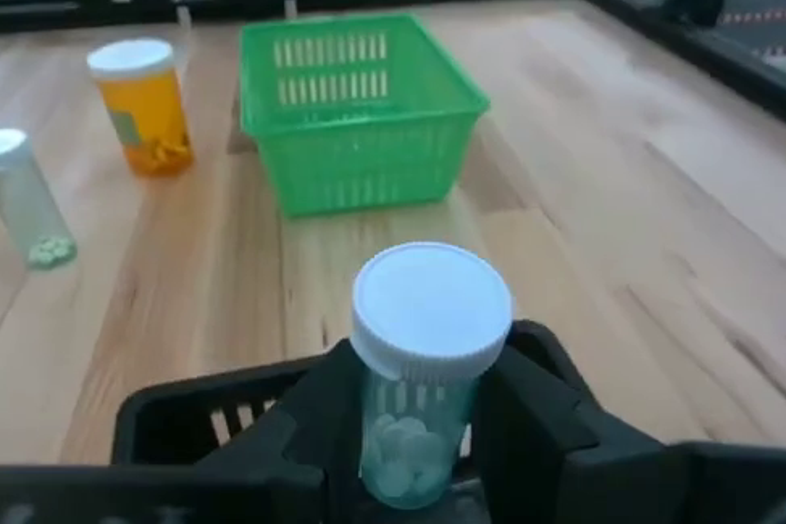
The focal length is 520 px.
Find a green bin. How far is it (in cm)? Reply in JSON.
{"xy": [352, 103], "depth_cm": 36.3}
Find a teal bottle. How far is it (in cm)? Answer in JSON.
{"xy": [422, 379], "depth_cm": 8.4}
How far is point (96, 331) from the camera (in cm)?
22.0
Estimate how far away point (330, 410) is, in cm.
7.4
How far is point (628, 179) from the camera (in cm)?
29.1
